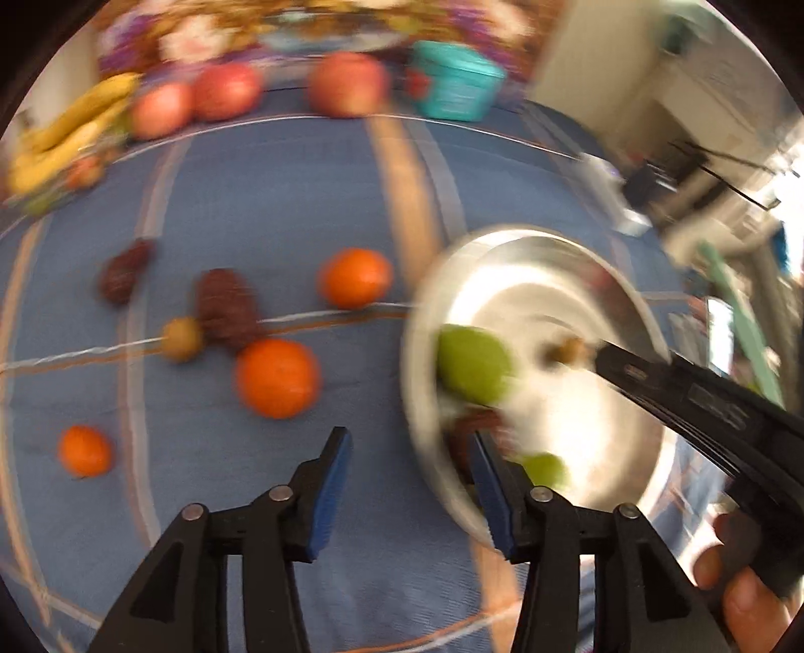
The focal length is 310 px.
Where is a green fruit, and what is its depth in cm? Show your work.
Pixel: (476, 368)
Edges: (464, 398), (482, 329)
Apparent size = √((482 − 464)² + (398 − 329)²) = 71 px
Real size ≈ 3.8 cm
Depth = focal length × real size / apparent size = 310 × 3.8 / 71 = 16.6 cm
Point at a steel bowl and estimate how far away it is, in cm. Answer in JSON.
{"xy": [526, 284], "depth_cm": 21.4}
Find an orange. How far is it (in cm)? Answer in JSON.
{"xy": [277, 377], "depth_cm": 13.1}
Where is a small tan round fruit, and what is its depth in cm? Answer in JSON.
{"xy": [182, 338], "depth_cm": 13.4}
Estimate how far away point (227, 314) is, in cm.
13.7
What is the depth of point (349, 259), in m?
0.16
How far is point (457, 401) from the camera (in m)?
0.17
